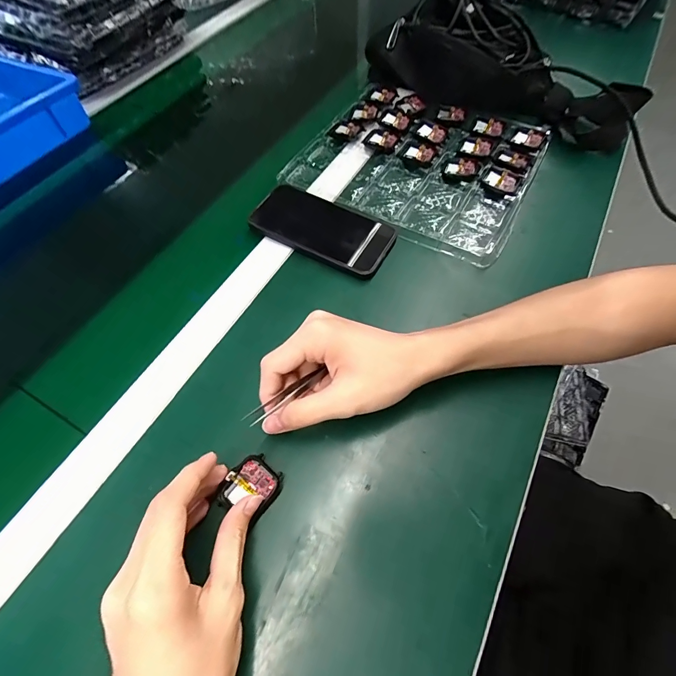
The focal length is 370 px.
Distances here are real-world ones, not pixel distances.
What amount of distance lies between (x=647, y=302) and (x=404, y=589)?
301 mm

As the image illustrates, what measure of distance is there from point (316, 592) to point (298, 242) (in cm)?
32.4

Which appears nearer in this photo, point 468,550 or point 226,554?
point 226,554

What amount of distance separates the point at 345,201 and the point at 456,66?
0.265 m

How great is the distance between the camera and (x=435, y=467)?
0.302 m

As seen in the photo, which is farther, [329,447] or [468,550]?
[329,447]

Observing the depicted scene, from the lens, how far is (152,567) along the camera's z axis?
0.653 feet

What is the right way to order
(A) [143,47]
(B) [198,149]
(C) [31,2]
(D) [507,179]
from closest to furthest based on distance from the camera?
1. (D) [507,179]
2. (C) [31,2]
3. (A) [143,47]
4. (B) [198,149]

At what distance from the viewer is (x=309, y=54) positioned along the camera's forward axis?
1.005 metres

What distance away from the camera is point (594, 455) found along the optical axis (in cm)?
75.0

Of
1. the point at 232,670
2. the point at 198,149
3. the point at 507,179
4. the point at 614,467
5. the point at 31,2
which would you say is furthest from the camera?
the point at 198,149

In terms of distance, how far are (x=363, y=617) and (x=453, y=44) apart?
64.0 centimetres

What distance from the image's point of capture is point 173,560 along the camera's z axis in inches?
8.19

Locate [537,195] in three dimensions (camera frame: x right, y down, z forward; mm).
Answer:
(251, -179, 464)

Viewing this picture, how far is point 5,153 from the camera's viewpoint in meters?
0.484

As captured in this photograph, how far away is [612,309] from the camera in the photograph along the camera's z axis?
12.18 inches

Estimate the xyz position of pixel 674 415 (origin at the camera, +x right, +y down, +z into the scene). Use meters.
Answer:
(0.619, 0.142, 0.680)

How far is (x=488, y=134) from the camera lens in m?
0.505

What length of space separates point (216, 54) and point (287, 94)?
18.2cm

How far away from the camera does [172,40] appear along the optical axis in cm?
69.5

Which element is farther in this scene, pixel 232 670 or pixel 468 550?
pixel 468 550

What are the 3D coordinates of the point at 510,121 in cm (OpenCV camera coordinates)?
(23.7, -29.7, 50.8)

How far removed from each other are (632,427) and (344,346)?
2.396 feet
